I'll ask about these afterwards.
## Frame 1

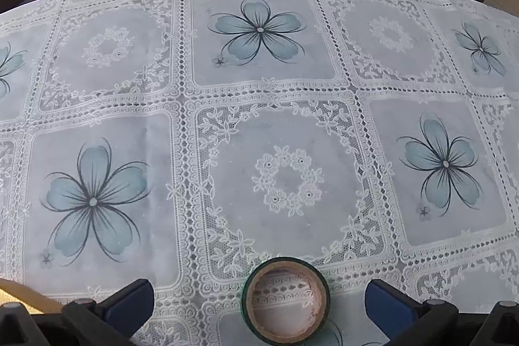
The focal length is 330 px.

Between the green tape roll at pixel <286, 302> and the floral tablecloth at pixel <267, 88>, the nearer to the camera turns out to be the green tape roll.
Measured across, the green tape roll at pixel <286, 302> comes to 4.9cm.
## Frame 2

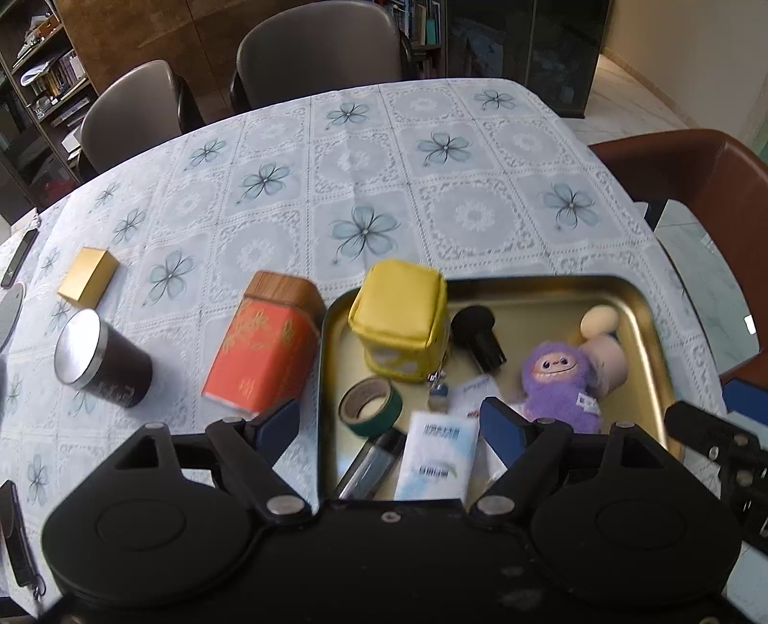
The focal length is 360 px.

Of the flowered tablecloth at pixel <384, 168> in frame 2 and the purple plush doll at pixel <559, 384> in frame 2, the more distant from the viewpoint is the flowered tablecloth.
